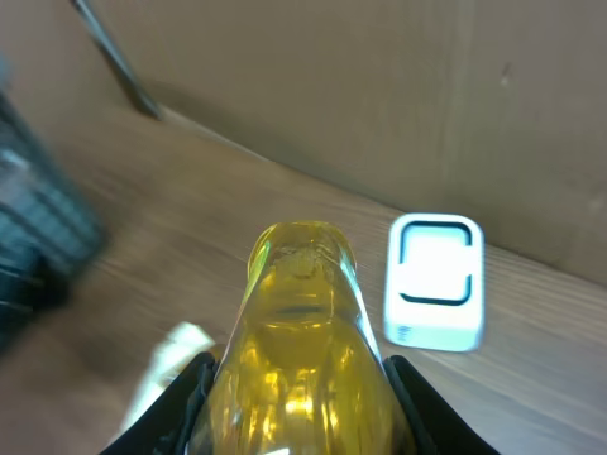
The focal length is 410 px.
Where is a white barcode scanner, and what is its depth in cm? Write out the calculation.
Location: (435, 267)
Endpoints: (434, 214), (434, 348)
Span in the image = 348 - 214 = 134 px
Actual span ≈ 13.6 cm
Distance from the camera = focal length × actual span / span in the image = 410 × 13.6 / 134 = 41.6 cm
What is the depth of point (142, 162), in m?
0.720
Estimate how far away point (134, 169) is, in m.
0.712
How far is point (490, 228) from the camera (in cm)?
47.5
